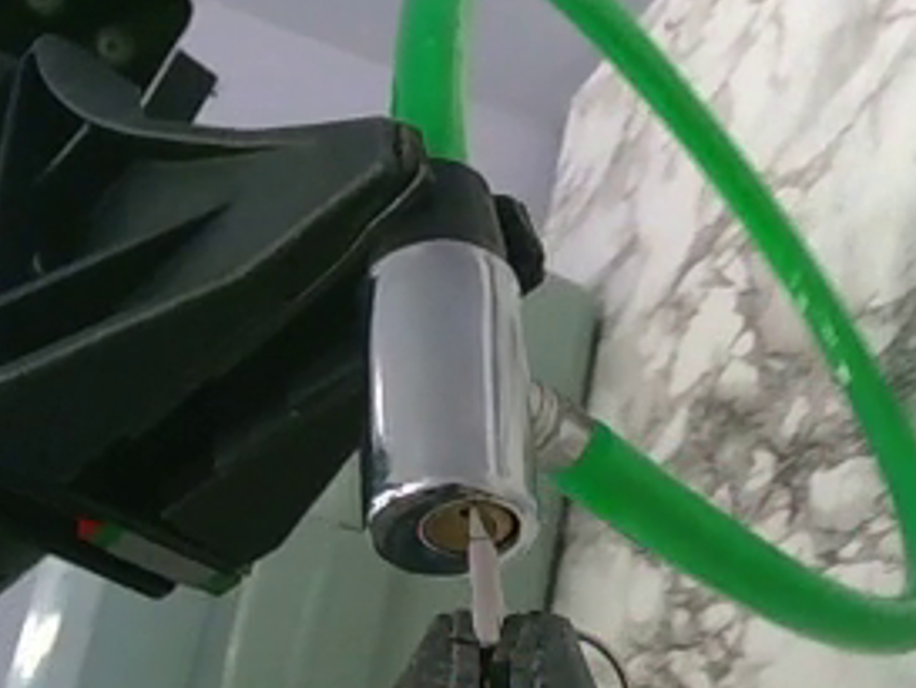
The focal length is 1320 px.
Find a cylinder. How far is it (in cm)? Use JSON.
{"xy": [447, 451], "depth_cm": 15.7}
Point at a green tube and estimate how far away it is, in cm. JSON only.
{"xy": [612, 481], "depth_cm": 20.5}
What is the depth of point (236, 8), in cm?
82.8
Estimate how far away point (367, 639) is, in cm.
55.1
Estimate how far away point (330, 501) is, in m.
0.557
